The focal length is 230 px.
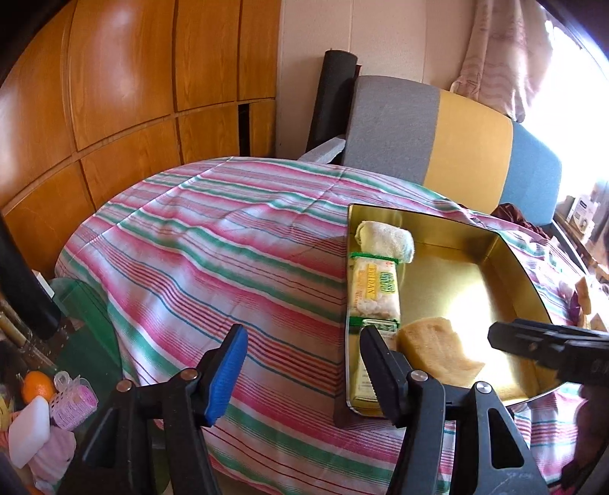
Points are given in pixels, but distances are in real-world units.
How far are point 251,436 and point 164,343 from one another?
125 millimetres

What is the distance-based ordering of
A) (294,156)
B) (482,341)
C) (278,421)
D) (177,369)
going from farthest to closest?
(294,156)
(482,341)
(177,369)
(278,421)

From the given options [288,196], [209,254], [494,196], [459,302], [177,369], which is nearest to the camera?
[177,369]

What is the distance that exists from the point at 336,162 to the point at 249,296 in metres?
0.92

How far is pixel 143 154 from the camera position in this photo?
0.55 m

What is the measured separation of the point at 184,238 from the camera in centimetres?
32.0

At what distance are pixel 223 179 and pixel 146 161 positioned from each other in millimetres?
356

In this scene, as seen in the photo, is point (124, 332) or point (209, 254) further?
point (209, 254)

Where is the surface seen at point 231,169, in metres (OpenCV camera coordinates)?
(-0.183, -0.251, 0.551)

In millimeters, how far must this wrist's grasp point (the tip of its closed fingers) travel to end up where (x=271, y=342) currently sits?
95

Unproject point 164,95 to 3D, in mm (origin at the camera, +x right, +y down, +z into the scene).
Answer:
(-456, -562, 515)

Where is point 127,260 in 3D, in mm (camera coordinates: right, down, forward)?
(-267, -9, 284)

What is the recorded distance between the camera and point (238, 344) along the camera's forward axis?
0.10 m

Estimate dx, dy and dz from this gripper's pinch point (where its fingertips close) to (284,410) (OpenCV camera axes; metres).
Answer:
(-0.015, 0.083, 0.033)

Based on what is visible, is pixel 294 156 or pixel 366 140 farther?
pixel 294 156

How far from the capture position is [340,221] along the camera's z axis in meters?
0.38

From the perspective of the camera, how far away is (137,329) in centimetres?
19.6

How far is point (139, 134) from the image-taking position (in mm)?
507

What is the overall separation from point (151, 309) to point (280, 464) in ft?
0.67

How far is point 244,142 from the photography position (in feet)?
3.40

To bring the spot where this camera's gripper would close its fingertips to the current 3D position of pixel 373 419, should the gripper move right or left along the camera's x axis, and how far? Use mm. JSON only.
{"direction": "right", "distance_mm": 45}

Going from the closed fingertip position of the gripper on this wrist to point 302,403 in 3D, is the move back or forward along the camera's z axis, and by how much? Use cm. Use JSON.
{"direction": "forward", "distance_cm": 3.9}

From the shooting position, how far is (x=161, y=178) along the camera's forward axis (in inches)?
20.81

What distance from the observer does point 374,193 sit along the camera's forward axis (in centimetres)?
46.2

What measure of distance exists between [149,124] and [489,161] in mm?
1302

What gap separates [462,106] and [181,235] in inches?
44.59

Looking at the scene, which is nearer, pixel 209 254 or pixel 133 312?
pixel 133 312
